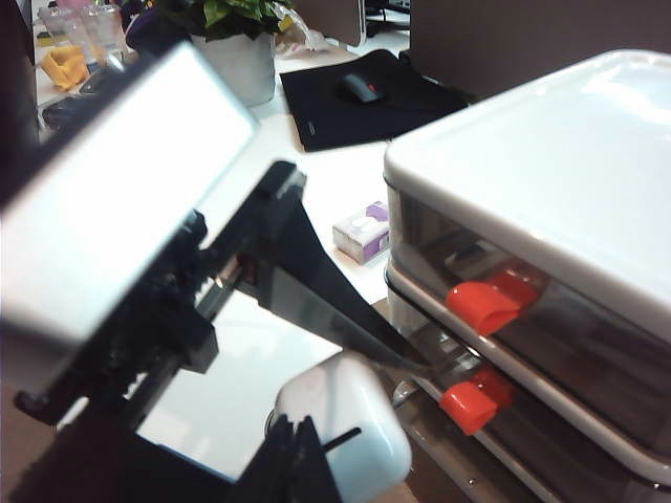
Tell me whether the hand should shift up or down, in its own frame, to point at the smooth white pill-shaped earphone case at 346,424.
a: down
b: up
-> a
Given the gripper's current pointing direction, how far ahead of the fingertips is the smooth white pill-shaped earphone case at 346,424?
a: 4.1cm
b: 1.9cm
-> a
